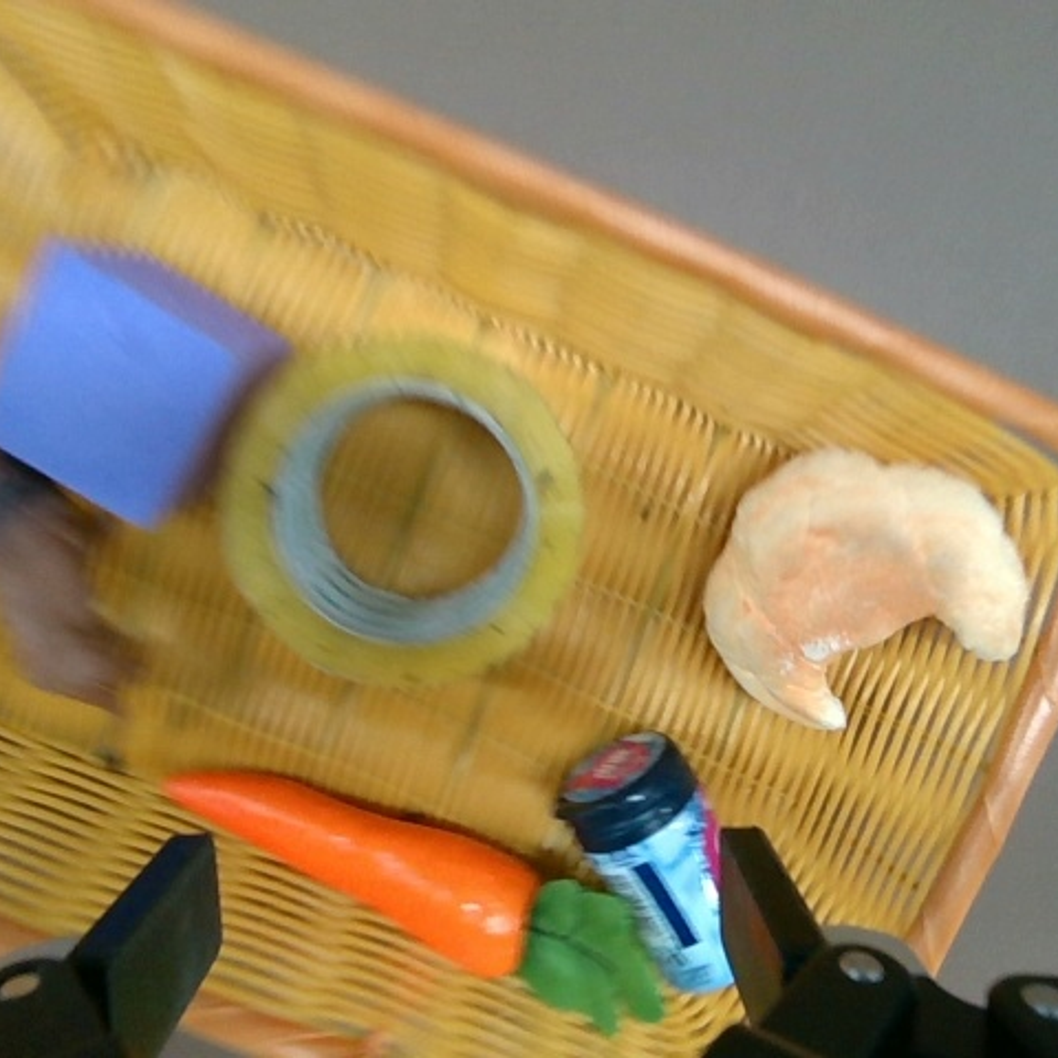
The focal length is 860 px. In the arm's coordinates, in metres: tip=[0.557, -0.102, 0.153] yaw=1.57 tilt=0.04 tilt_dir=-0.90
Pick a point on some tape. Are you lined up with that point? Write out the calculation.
Tape: at (404, 536)
Going straight down, the gripper lands at: (506, 636)
Offset right in the picture ≈ -0.037 m
Offset up in the picture ≈ 0.037 m
Picture right, in the arm's axes = (cos(yaw), sin(yaw)) = (cos(1.57), sin(1.57)) = (0.001, 1.000)
Picture up, in the arm's axes = (-sin(yaw), cos(yaw)) = (-1.000, 0.001)
Move = offset right × picture right + offset up × picture up = -0.037 × (0.001, 1.000) + 0.037 × (-1.000, 0.001) = (-0.037, -0.037) m
Goal = tip + move = (0.557, -0.102) + (-0.037, -0.037) = (0.520, -0.139) m
Length of the move = √((-0.037)² + (-0.037)²) = 0.052 m
Lined up (within 0.02 m)? 0.052 ≥ 0.02, so no
